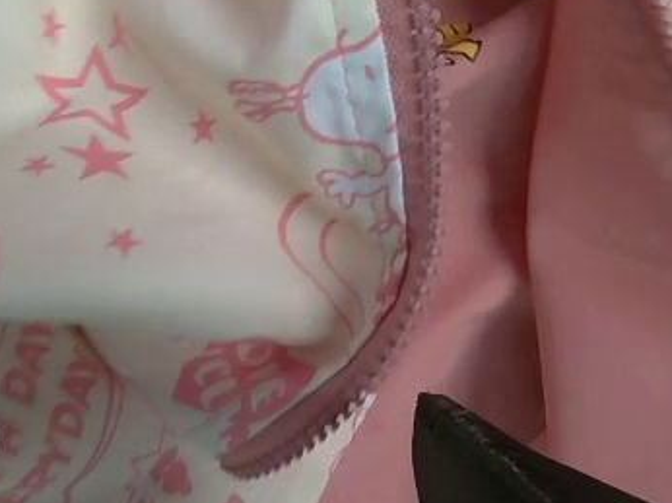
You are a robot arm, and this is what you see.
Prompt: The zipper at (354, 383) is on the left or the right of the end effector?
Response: Right!

